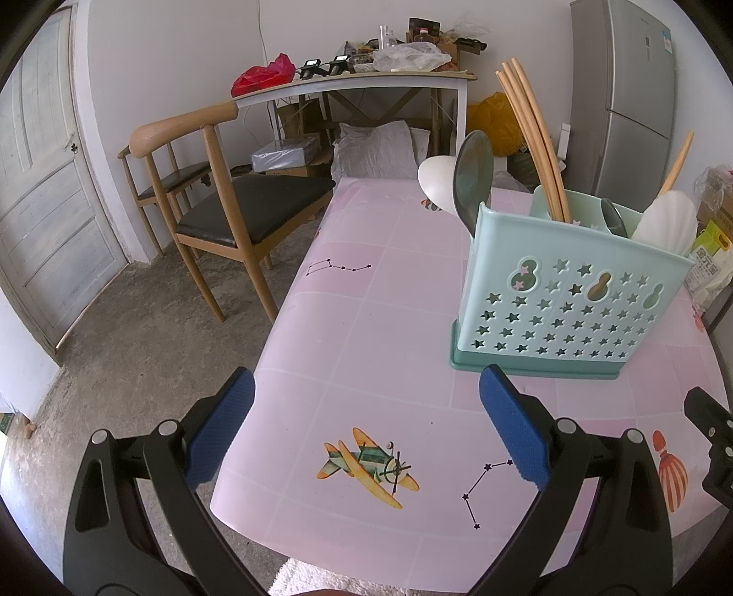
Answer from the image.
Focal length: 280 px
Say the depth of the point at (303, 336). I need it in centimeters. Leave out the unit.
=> 25.6
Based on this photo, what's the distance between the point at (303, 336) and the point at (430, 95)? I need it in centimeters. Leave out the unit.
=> 184.4
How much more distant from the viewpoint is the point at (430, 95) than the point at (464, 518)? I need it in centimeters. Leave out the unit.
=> 133.4
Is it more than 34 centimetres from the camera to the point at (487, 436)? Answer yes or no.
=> no
